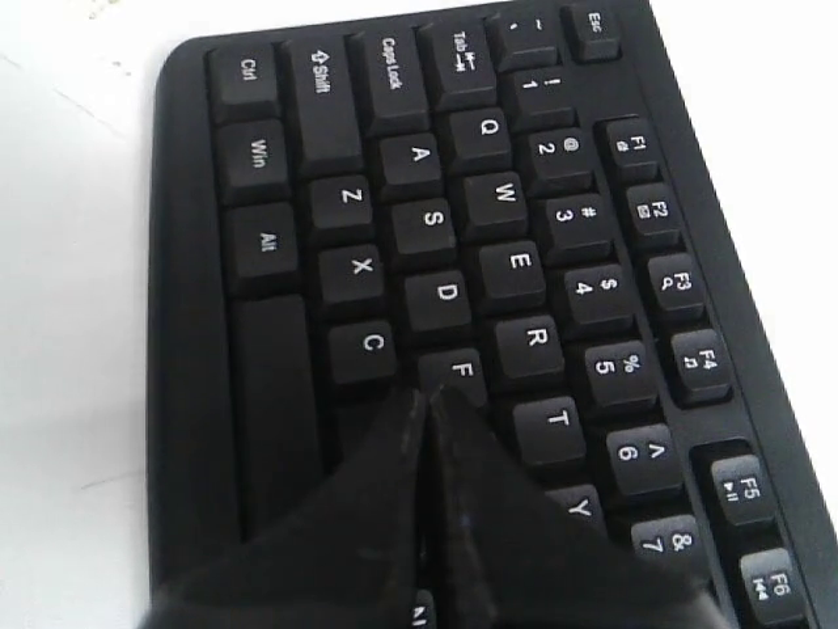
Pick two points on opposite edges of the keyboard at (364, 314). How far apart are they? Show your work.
Physical size: about 14.7 cm
Edge pixels: (149, 314), (757, 314)
Apparent size = 757 - 149 = 608 px
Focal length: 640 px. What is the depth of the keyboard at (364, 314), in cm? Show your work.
Distance from the camera = focal length * physical size / apparent size = 640 * 14.7 / 608 = 15.5 cm
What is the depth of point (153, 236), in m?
0.164
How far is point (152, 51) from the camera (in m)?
0.194
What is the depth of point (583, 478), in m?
0.141
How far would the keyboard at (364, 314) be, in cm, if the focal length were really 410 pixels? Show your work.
Distance from the camera = focal length * physical size / apparent size = 410 * 14.7 / 608 = 9.9 cm
